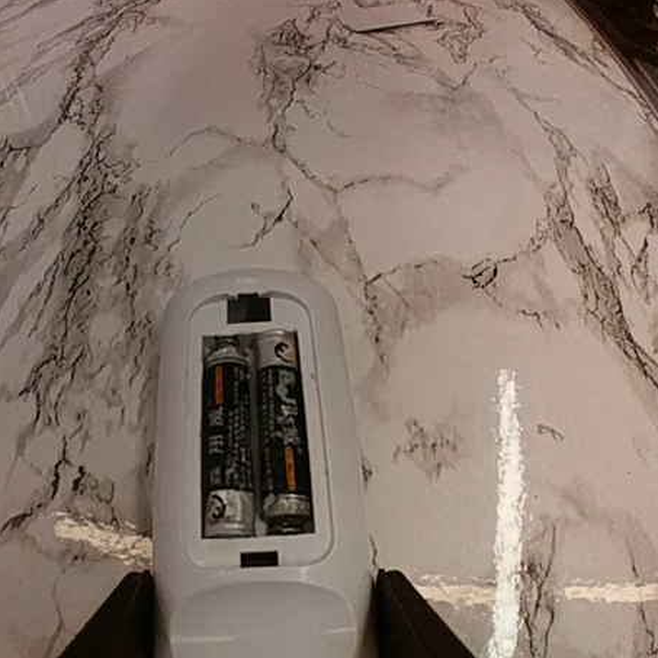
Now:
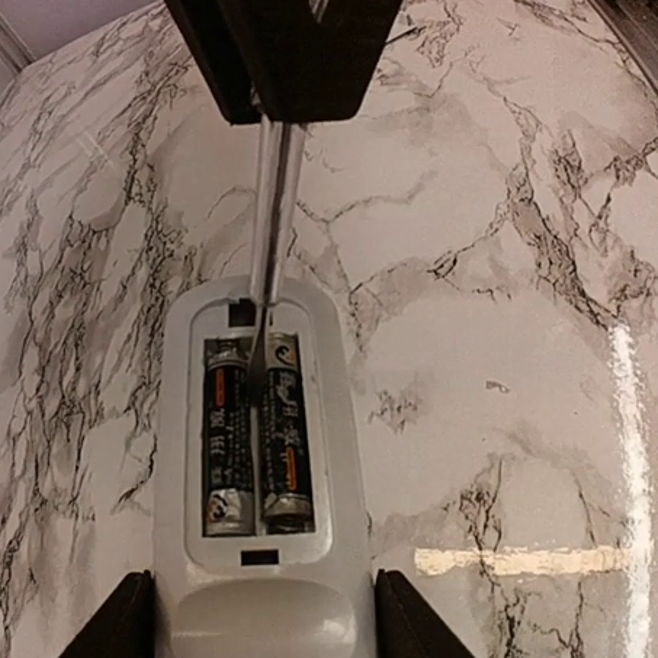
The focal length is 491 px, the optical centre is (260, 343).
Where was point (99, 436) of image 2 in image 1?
out of view
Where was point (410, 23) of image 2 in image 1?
[429, 15]
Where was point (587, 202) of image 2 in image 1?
[627, 241]
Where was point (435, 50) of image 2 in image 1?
[456, 46]
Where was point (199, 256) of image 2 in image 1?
[153, 198]
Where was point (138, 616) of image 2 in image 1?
on the gripper
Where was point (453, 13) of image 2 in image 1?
[474, 20]
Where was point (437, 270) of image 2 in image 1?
[476, 278]
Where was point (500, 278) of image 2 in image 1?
[546, 302]
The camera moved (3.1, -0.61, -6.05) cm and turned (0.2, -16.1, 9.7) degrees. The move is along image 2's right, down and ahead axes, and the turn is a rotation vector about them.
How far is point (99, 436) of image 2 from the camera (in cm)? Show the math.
Same point in image 1: out of view, so can't triangulate
Depth by eye ~ 20.5 cm
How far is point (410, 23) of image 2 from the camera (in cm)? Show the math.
Same point in image 1: (429, 15)
Lens distortion: too large to triangulate
Depth by eye ~ 27.0 cm
